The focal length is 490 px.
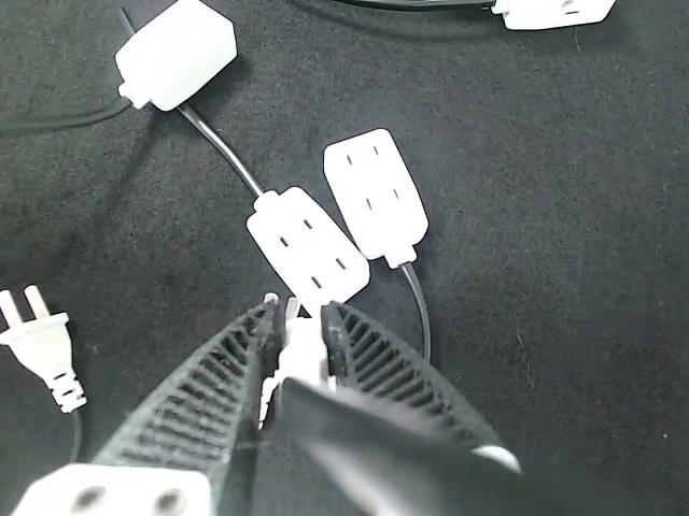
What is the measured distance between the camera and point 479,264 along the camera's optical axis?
0.670 feet

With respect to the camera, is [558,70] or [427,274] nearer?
[427,274]

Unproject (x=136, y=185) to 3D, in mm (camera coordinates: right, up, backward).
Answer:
(-90, 29, -220)

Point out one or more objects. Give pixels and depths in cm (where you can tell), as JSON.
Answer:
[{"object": "white outlet socket", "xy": [307, 253], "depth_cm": 18.5}, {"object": "white two-prong plug", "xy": [303, 356]}]

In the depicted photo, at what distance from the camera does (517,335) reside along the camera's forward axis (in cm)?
19.6

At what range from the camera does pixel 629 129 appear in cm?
21.8

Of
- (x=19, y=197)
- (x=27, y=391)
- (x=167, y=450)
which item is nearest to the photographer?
(x=167, y=450)

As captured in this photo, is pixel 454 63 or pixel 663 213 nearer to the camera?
pixel 663 213

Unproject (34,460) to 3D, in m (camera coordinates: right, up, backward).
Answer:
(-0.118, -0.082, -0.190)

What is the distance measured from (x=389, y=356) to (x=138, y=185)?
15.8 centimetres

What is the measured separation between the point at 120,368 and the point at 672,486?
0.710ft

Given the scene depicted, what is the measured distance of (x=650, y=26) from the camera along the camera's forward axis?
233mm

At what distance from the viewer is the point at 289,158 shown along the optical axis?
221 mm

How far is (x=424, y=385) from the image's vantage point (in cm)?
10.1

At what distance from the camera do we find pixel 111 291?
20.7 centimetres

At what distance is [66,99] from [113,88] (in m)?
0.023

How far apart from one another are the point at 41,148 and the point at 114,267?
0.070 m

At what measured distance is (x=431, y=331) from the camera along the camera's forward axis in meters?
0.198
